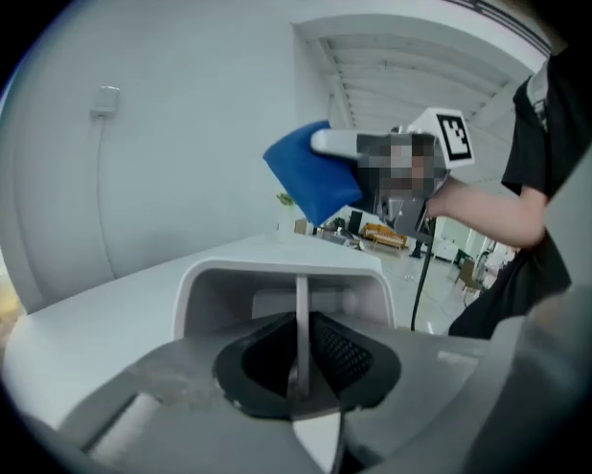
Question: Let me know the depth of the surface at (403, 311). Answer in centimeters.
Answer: Roughly 156.0 centimeters.

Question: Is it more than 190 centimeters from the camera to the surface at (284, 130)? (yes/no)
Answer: No

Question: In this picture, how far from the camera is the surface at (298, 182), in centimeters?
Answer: The camera is 14.9 centimeters from the surface at (298, 182).

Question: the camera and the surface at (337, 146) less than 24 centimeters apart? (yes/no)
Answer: Yes

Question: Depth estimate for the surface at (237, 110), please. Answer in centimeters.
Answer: About 55.6 centimeters from the camera.

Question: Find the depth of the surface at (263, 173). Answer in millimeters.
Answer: The surface at (263, 173) sits about 883 millimeters away.

